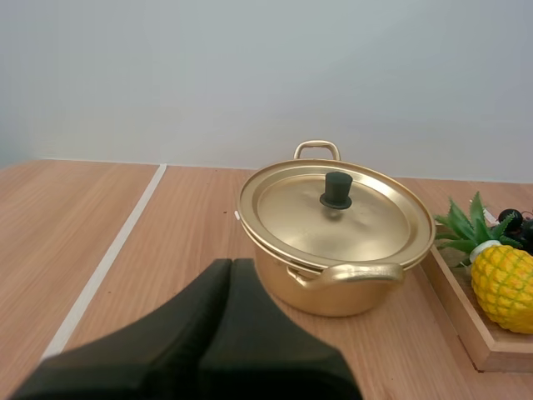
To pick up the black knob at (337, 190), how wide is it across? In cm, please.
2.1 centimeters.
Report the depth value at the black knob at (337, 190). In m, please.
0.274 meters.
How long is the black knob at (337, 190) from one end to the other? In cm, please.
3.4 centimeters.
